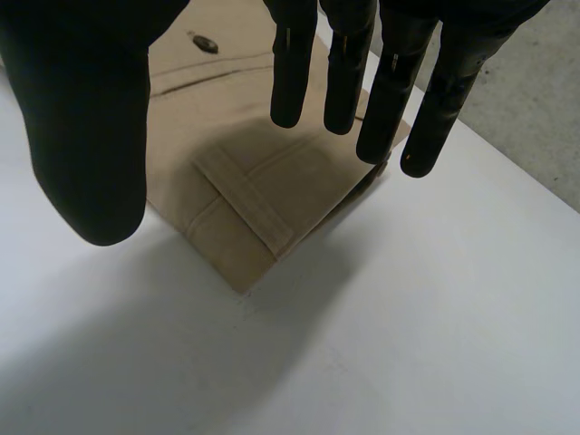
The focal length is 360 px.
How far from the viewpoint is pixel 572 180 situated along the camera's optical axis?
0.53 meters

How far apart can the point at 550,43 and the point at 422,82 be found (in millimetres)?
175

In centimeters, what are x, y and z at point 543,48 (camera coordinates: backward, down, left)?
(-50.0, -23.5, -36.3)

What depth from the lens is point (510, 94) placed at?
0.54 metres

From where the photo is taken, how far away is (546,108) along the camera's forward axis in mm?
521

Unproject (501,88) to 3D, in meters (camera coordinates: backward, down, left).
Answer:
(-0.544, -0.194, -0.330)

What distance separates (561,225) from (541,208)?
1.26 inches

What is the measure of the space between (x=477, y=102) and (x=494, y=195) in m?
0.19

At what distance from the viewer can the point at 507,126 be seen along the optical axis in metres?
0.56

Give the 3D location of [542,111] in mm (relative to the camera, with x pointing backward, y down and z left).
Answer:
(-524, -154, -379)

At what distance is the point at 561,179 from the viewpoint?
53.9cm

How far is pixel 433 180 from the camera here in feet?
1.44

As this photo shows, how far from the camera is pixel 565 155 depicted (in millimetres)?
526

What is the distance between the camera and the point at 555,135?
525 millimetres

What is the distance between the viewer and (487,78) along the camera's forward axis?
1.806 feet
